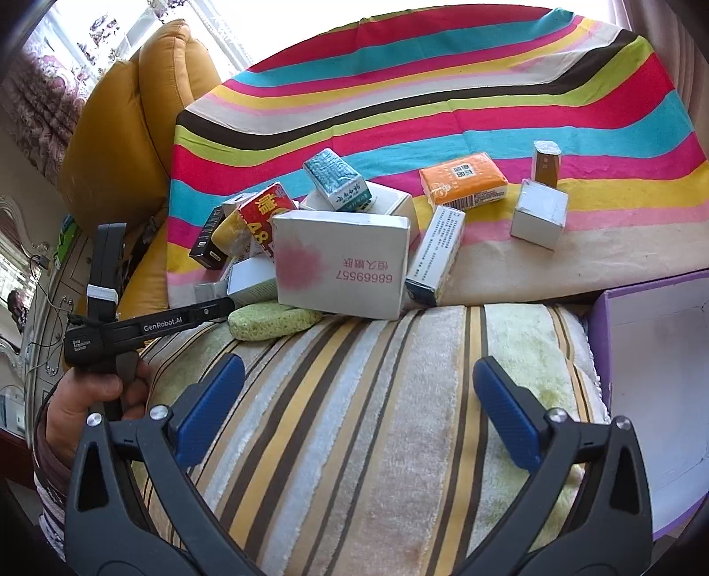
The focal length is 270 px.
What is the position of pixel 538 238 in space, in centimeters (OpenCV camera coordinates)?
(14.8, -3.1, 18.8)

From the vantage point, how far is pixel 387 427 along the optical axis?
0.342ft

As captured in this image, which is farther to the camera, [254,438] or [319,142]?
[319,142]

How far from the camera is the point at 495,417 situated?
3.26 inches

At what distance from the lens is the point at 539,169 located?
201 millimetres

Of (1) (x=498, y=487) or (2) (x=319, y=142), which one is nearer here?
(1) (x=498, y=487)

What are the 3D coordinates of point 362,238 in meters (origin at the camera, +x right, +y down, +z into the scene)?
(0.002, -0.022, 0.162)

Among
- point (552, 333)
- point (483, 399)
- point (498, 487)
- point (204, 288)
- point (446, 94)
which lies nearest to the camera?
point (498, 487)

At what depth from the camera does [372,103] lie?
422 millimetres

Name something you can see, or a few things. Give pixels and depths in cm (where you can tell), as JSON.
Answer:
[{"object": "cloth", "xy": [443, 97], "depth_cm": 36.2}, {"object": "cushion", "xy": [377, 399], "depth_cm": 11.9}, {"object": "white cube box", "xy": [539, 216], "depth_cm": 17.3}, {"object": "purple box", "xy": [656, 399]}, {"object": "orange packet", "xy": [463, 179], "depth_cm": 22.2}]

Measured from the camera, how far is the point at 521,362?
0.117 meters

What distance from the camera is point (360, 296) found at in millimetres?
178

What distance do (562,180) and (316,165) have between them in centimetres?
24.8

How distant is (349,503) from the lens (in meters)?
0.079

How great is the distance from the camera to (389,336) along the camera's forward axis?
0.159m

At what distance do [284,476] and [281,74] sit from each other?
73.1 centimetres

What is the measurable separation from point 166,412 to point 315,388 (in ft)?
0.269

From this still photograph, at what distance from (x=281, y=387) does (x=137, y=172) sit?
1.901 feet
